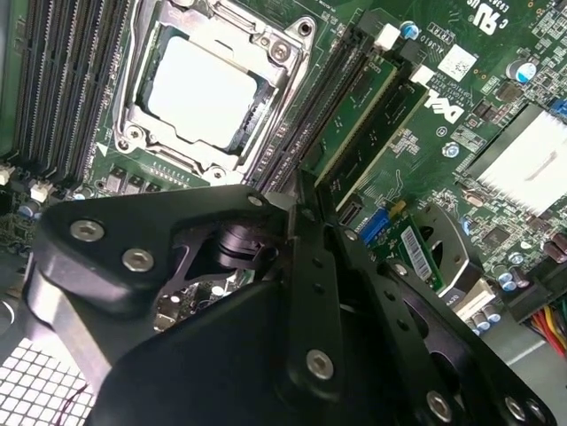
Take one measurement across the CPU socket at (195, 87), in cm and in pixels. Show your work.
Real size ≈ 7.8 cm
Endpoints: (124, 73), (288, 106)
Apparent size = √((288 - 124)² + (106 - 73)²) = 167 px
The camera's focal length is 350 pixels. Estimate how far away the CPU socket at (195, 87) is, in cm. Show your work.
Distance = focal length × real size / apparent size = 350 × 7.8 / 167 = 16.3 cm
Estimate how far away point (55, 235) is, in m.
0.07
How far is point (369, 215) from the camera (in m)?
0.20
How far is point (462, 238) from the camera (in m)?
0.14
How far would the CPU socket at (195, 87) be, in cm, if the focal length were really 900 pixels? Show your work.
Distance = focal length × real size / apparent size = 900 × 7.8 / 167 = 42.0 cm
